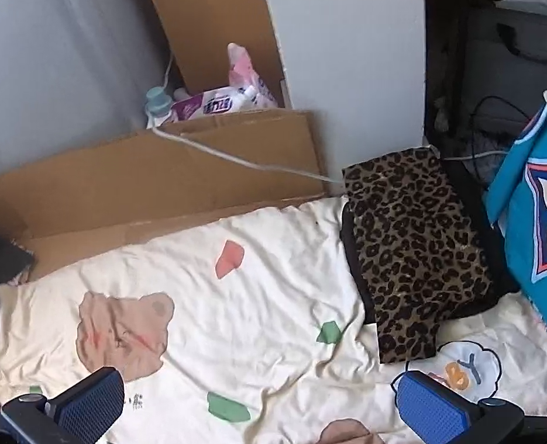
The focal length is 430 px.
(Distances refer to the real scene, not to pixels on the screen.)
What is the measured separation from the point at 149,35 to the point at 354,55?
1.729ft

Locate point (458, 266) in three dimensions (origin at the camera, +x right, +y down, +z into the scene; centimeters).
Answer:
(30.1, 6.8, 65.4)

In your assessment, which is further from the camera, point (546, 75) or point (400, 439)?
point (546, 75)

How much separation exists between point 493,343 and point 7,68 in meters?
0.986

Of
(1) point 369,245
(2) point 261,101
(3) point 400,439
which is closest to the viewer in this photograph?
(3) point 400,439

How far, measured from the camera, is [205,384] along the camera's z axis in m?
0.650

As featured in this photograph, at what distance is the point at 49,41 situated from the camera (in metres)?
0.655

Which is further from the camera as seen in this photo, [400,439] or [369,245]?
[369,245]

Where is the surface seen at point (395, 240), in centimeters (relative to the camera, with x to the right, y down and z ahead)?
(19.6, 2.8, 67.8)

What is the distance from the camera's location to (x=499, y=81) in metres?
0.831

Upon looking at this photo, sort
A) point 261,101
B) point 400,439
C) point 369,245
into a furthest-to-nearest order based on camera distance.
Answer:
point 261,101 > point 369,245 > point 400,439

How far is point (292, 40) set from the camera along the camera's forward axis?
2.063ft

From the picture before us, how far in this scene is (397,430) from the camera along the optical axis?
55.1 centimetres

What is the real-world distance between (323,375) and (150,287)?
37.6 cm

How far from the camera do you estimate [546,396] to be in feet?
1.695

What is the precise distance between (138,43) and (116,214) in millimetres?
385

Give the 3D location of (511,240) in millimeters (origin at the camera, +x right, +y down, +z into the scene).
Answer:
(398, 24, 647)

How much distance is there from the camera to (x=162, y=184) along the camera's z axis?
33.13 inches

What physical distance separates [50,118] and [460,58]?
88.2 centimetres

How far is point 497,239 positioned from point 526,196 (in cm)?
13.0

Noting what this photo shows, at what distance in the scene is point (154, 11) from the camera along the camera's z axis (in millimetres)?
938

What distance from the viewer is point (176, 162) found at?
0.796m

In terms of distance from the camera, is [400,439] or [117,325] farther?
[117,325]
